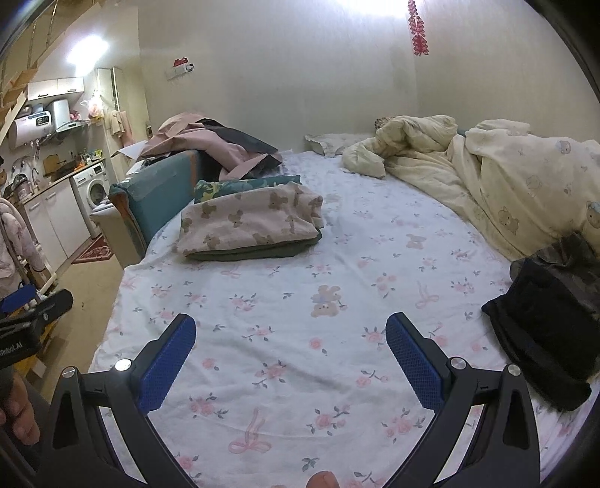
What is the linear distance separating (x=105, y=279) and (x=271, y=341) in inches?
65.00

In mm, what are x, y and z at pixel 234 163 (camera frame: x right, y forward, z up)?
(-239, 917, 369)

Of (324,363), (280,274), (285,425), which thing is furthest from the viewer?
(280,274)

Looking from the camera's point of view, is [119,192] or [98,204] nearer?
[119,192]

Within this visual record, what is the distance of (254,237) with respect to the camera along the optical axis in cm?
49.3

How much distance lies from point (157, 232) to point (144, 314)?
312 mm

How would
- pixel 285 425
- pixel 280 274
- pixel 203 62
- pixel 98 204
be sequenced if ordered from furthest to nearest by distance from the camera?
pixel 98 204
pixel 203 62
pixel 280 274
pixel 285 425

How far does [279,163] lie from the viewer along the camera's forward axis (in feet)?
3.781

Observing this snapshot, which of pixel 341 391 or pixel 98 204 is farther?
pixel 98 204

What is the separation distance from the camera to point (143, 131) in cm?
262.3

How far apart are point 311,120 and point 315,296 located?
145.0 cm

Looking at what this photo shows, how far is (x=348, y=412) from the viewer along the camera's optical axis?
22.1cm

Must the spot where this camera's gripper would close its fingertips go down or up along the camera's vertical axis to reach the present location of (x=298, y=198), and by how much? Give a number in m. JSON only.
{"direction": "up", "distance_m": 0.155}

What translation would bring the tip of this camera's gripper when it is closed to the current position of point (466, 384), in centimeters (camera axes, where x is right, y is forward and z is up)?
(5.9, -7.8, -0.9)

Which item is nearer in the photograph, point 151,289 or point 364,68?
point 151,289

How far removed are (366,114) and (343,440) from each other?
5.845 ft

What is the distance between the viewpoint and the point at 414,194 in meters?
0.697

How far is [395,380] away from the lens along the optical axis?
24.1 cm

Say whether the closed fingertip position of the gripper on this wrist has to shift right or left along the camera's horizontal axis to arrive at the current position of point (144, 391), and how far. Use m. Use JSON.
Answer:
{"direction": "left", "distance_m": 0.052}

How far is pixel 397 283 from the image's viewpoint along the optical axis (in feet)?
1.275

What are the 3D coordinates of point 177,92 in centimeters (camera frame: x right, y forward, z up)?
(-82.6, 125.3, 115.5)

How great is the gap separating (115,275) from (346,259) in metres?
1.633

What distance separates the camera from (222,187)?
556 mm

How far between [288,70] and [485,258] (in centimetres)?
158.1

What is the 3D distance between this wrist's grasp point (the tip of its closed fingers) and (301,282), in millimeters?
300

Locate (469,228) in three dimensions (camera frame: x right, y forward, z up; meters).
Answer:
(0.489, 0.491, 0.061)

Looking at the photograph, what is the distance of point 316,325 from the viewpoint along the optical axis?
343 mm
